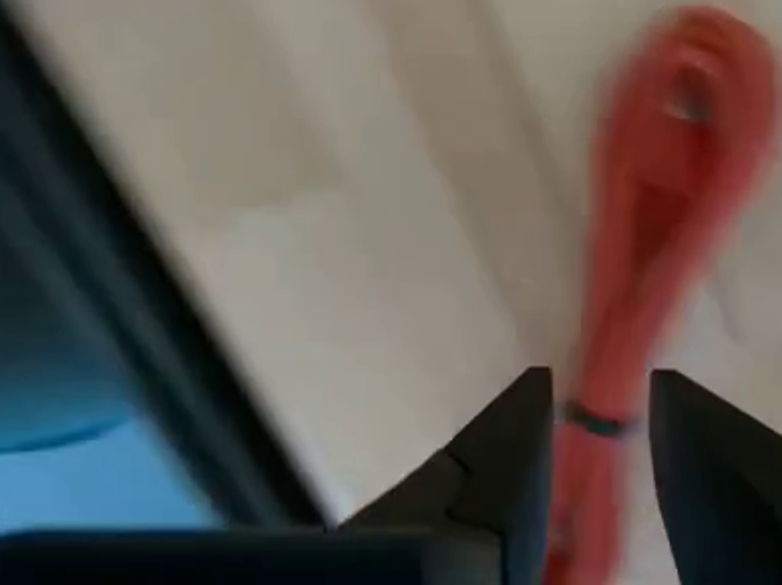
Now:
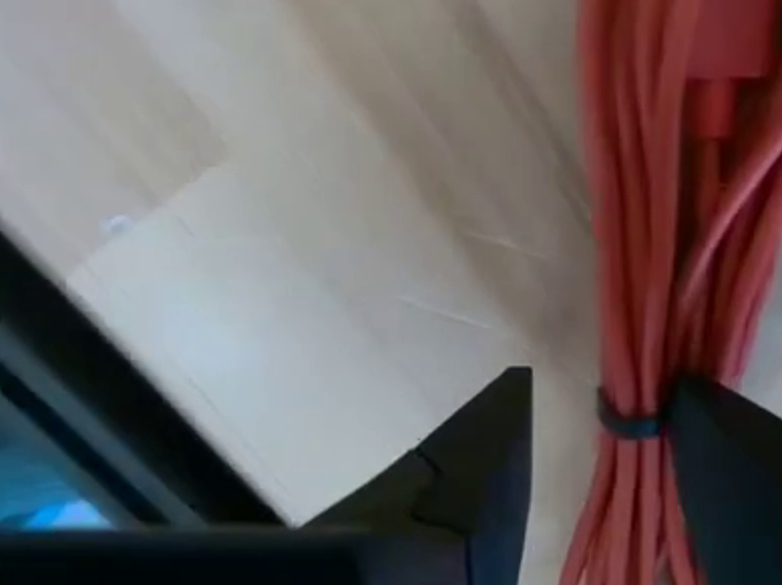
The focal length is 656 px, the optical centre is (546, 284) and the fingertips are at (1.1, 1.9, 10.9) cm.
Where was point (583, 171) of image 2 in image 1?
[586, 233]
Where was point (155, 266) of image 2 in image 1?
[258, 253]
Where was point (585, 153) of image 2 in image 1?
[590, 221]
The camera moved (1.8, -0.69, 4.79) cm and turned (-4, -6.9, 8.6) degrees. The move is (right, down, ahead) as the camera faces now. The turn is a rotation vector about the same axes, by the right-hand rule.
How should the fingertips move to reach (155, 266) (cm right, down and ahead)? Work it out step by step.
Same point in image 1: (258, 253)
Lens distortion: small
Without the rotation = (258, 253) rotated by (4, 6.9, -8.6) degrees = (342, 245)
Disparity in x = 342 − 155 = 187 px
Pixels from centre = 342 − 546 = -204 px
Depth = (focal length × move right − pixels from centre × move ahead) / disparity = (656 × 1.8 − (-204) × 4.79) / 187 = (1180.8 − (-977.16)) / 187 = 2157.96 / 187 = 11.5 cm
Right of the camera = (x − centre x) × depth / focal length = (155 − 546) × 11.5 / 656 = -6.9 cm
Down from the camera = (y − centre y) × depth / focal length = (266 − 284) × 11.5 / 656 = -0.3 cm
From the fingertips = (right, down, depth) − fingertips = (-6.9, -0.3, 11.5) − (1.1, 1.9, 10.9) = (-8.0, -2.2, 0.6) cm
If I closed now, would that point be between the fingertips? no
